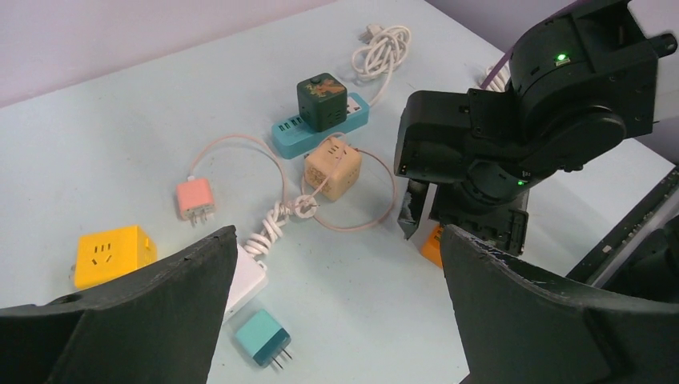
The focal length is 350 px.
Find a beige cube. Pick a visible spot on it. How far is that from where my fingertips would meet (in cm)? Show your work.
Where the fingertips would meet: at (338, 236), depth ~ 14.9 cm
Beige cube: at (329, 165), depth ~ 44.9 cm
Forward = object depth - fingertip depth = 44.9 - 14.9 = 30.0 cm
Right of the fingertips ~ -1.5 cm
Down from the fingertips ~ -5.4 cm
Straight-line distance = sqrt(forward**2 + right**2 + down**2) = sqrt(30.0**2 + (-1.5)**2 + (-5.4)**2) = 30.5 cm
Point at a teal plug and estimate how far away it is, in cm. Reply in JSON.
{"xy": [263, 336], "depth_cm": 35.6}
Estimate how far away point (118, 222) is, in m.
0.445
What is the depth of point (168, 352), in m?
0.090
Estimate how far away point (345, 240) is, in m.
0.453
